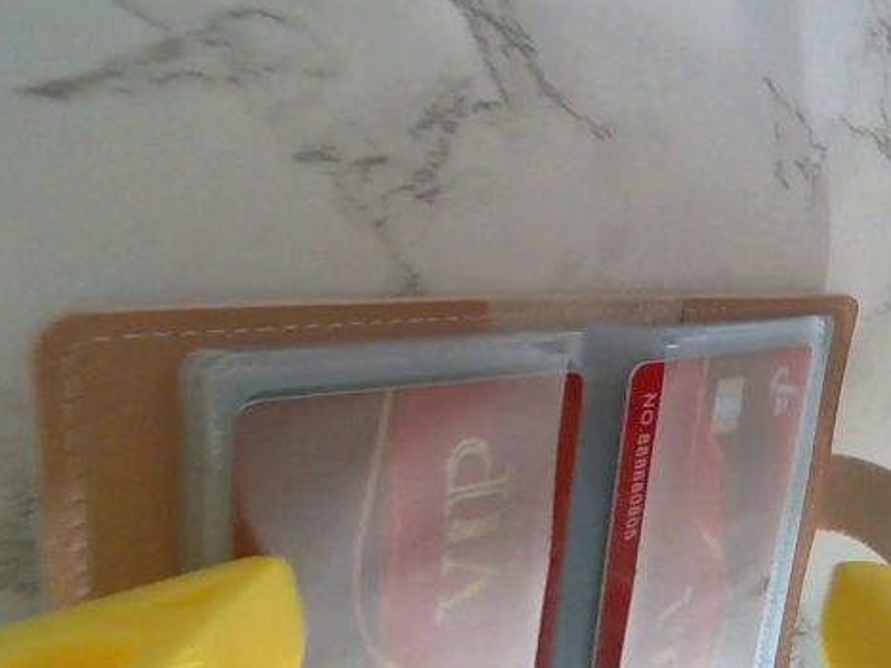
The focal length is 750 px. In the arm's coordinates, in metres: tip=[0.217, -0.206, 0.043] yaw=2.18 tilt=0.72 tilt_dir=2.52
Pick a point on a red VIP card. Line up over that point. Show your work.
Red VIP card: pixel (712, 422)
Spot straight below the gripper: (474, 535)
Gap right in the picture ≈ 0.052 m
Gap up in the picture ≈ 0.006 m
Picture right, in the arm's axes = (cos(yaw), sin(yaw)) = (cos(2.18), sin(2.18)) = (-0.572, 0.820)
Picture up, in the arm's axes = (-sin(yaw), cos(yaw)) = (-0.820, -0.572)
Move = gap right · picture right + gap up · picture up = 0.052 · (-0.572, 0.820) + 0.006 · (-0.820, -0.572) = (-0.035, 0.039) m
Target = tip + move = (0.217, -0.206) + (-0.035, 0.039) = (0.182, -0.167) m
Distance to move = √((-0.035)² + 0.039²) = 0.052 m
Lined up before the move (within 0.02 m)? 0.052 ≥ 0.02, so no
